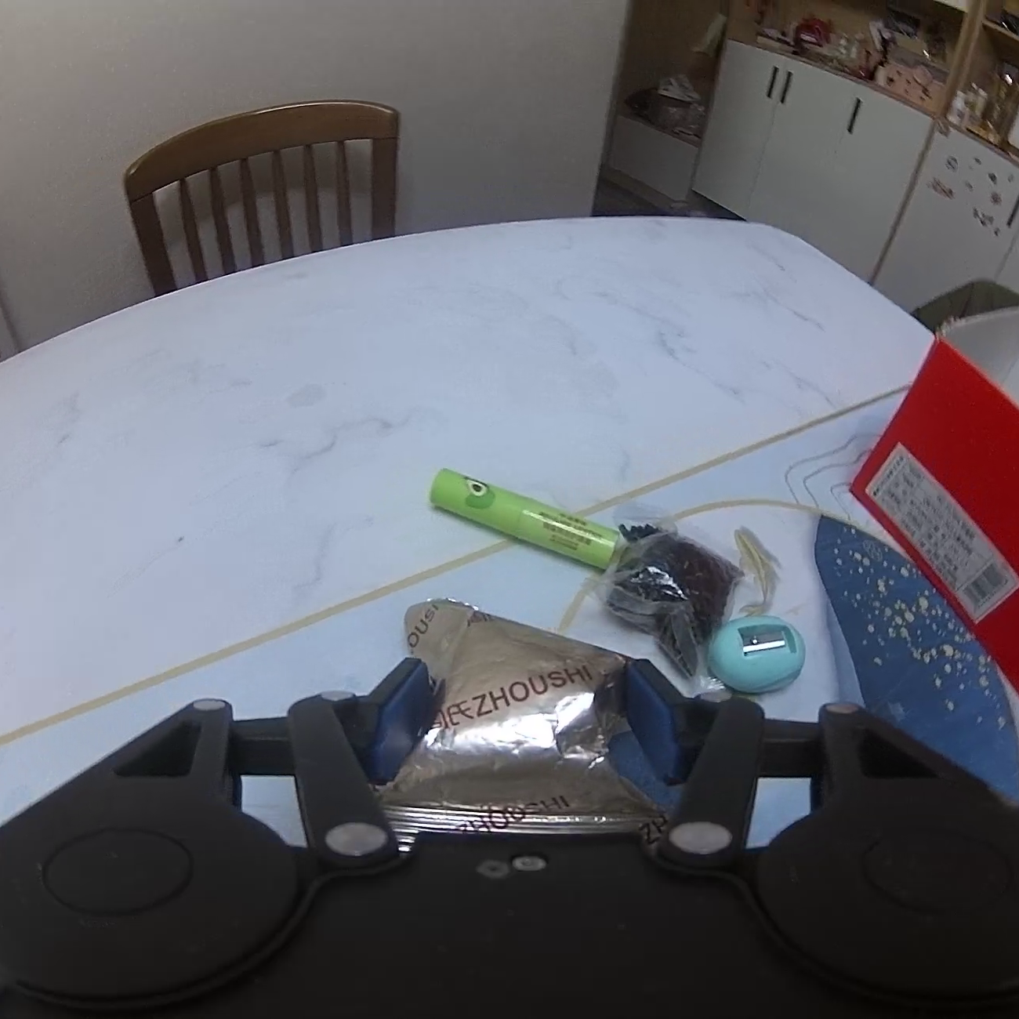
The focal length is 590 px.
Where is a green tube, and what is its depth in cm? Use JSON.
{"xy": [475, 500], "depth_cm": 24.2}
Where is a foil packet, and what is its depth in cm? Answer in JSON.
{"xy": [514, 748], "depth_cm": 13.5}
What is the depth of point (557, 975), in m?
0.042
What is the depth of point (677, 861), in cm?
5.6
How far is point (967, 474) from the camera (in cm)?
22.5
